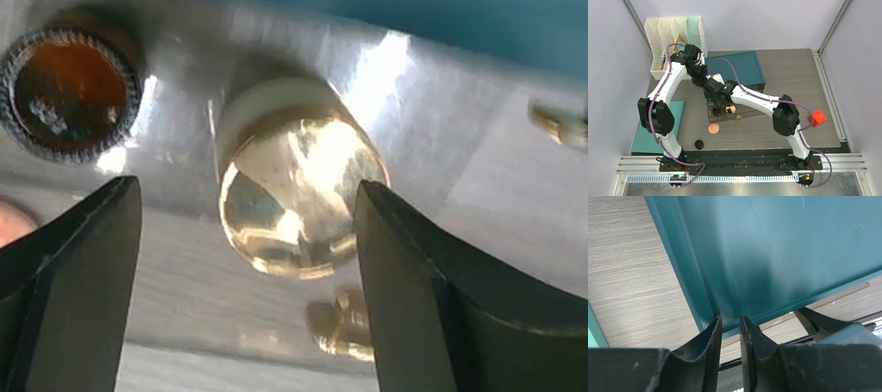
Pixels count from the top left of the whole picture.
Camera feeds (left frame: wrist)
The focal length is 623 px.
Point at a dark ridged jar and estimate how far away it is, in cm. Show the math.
Position in the image: (67, 91)
Edges: (39, 28), (105, 149)
Size in the image = √((105 − 39)² + (149 − 28)²) = 138 px
Real size ≈ 4.1 cm
Depth = focal length × real size ÷ size in the image = 623 × 4.1 ÷ 138 = 18.5 cm
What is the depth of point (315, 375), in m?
0.286
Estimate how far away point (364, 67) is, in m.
0.240
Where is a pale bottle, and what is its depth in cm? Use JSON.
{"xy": [292, 175], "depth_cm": 18.0}
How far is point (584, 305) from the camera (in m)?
0.074
